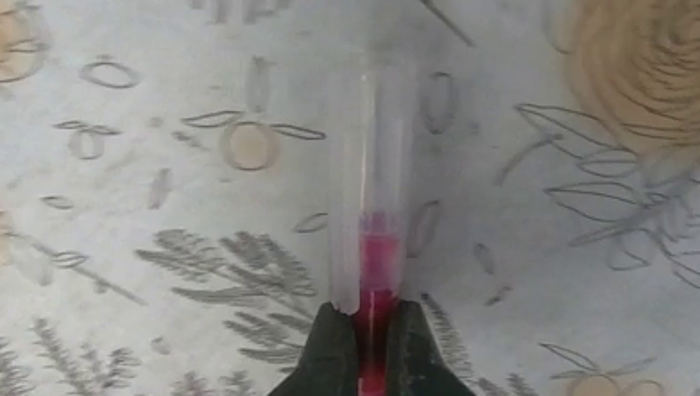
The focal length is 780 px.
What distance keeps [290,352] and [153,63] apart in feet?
0.21

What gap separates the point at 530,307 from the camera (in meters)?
0.15

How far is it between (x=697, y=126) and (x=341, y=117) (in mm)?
62

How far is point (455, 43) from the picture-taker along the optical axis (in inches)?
4.99

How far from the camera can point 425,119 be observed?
133 millimetres

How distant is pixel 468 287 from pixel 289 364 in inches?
1.59

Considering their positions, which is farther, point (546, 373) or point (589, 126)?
point (546, 373)

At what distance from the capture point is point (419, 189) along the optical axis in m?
0.14

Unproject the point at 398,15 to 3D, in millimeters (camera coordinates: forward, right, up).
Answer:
(125, 8, 29)

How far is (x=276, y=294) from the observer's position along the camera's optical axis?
15.1cm

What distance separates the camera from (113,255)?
14.7cm

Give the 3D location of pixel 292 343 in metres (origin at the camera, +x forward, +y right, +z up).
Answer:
(0.157, -0.011, -0.029)

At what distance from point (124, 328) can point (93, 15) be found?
0.207 feet

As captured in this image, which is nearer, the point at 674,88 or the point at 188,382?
the point at 674,88

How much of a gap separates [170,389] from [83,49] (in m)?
0.07

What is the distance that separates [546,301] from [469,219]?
0.03 meters

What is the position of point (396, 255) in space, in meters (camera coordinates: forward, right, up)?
(0.146, 0.009, -0.011)

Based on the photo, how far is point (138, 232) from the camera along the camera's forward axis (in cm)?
14.5

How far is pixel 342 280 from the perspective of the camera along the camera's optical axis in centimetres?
14.9

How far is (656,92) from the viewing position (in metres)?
0.13
